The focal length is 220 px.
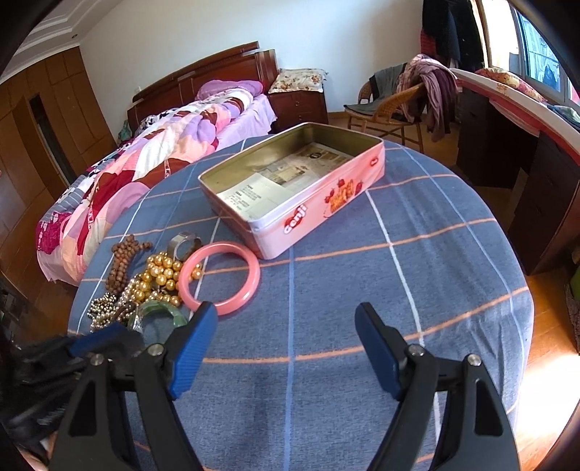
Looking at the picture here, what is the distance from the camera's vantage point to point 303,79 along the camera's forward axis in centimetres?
162.6

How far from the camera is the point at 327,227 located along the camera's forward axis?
0.724ft

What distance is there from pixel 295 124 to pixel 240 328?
220.8 cm

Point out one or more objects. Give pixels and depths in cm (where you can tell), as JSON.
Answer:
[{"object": "open pink tin", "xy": [311, 214], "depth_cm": 20.4}, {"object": "pink bangle", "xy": [221, 277]}]

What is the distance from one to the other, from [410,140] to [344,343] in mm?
1386

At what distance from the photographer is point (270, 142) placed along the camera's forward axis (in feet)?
0.99

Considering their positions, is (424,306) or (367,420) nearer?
(367,420)

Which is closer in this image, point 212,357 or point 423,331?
point 423,331

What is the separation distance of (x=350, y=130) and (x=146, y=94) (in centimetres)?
303.3

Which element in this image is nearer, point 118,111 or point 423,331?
point 423,331

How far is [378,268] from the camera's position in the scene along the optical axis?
0.568ft

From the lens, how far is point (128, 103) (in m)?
2.06

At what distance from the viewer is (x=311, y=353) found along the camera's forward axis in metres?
0.14

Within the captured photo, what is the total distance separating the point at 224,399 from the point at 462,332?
0.570 ft

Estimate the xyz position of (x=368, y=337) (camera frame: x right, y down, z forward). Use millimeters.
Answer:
(43, 45, 99)

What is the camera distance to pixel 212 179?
0.918ft

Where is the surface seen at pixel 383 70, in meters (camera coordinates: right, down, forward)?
(0.665, -1.173, 1.004)

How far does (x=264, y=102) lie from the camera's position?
169.3 cm
